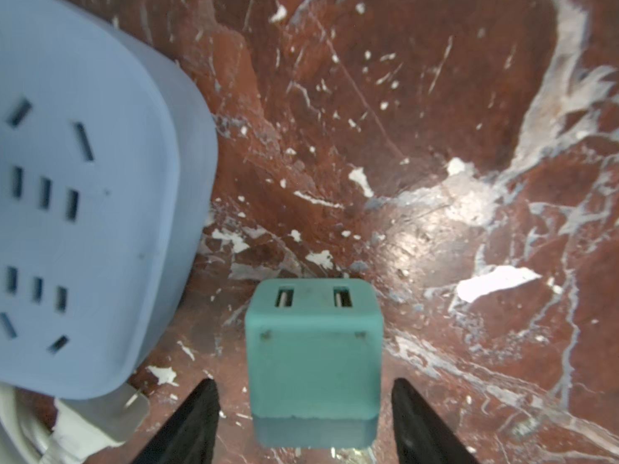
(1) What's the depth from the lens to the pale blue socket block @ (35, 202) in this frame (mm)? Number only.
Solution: 64
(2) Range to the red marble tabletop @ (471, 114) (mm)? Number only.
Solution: 84
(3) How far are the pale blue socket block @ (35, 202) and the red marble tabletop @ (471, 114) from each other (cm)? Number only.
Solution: 11.5
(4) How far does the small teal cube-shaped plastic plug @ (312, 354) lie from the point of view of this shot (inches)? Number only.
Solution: 3.2
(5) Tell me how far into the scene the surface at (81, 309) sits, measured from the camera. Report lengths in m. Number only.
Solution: 0.073
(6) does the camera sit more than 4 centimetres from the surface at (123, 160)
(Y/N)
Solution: Y.
